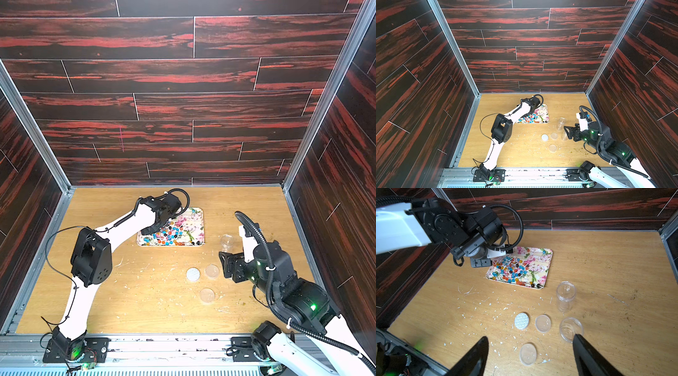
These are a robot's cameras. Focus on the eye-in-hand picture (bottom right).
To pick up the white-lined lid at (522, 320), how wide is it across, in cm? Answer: 5.4 cm
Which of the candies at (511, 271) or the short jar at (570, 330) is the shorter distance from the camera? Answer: Closer: the short jar
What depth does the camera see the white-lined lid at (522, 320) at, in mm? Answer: The camera is 384 mm from the white-lined lid at (522, 320).
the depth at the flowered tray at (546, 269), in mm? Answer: About 472 mm.
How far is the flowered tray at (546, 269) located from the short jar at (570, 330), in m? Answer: Around 0.241 m, point to point.
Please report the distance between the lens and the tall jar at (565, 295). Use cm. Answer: 29.6 cm.
